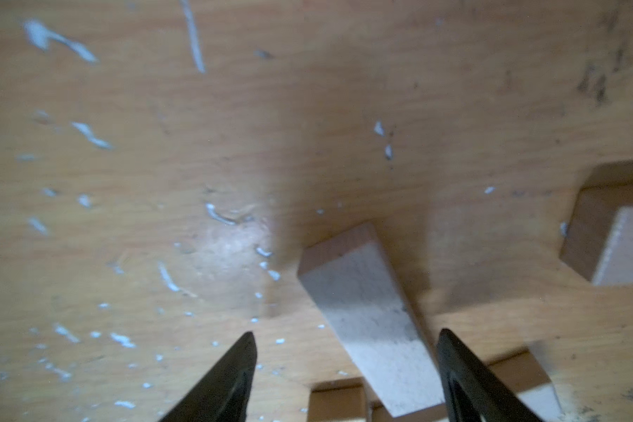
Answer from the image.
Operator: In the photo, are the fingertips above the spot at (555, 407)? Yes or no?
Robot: yes
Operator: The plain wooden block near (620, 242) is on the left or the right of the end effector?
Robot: right
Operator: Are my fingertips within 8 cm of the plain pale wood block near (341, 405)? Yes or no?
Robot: yes
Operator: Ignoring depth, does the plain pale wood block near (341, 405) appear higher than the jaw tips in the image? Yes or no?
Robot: no
